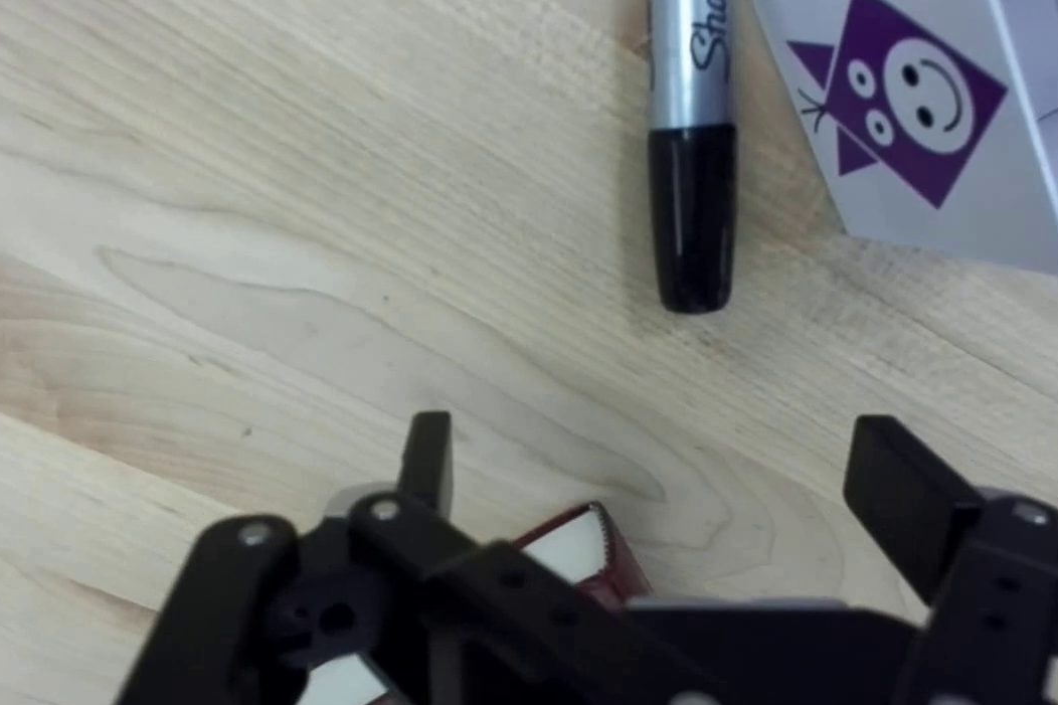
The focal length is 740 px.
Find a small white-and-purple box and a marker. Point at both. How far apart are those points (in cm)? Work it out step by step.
Small white-and-purple box: pixel (973, 99), depth ~ 14.3 cm
Marker: pixel (691, 99), depth ~ 18.7 cm
Gap in the image plane ~ 4.7 cm
Depth gap = 18.7 - 14.3 = 4.4 cm
Straight-line distance = sqrt(gap in the image plane**2 + depth gap**2) = sqrt(4.7**2 + 4.4**2) = 6.4 cm
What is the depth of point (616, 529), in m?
0.228
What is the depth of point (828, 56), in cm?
17.9
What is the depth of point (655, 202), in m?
0.200
